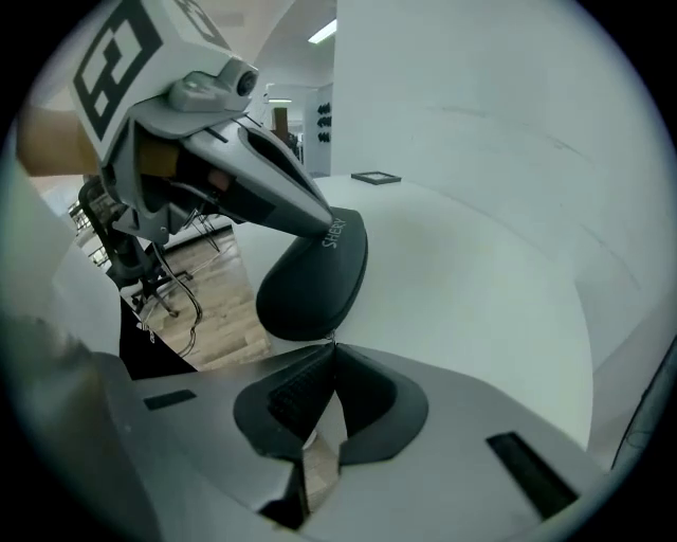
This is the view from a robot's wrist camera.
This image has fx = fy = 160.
farther object (the surface at (200, 291) | the surface at (471, 287))	surface at (200, 291)
farther of the surface at (459, 324) and the surface at (248, 265)	surface at (248, 265)
the surface at (343, 332) compared to the surface at (261, 239), nearer	surface at (343, 332)
the surface at (207, 228) z-depth (cm)	168
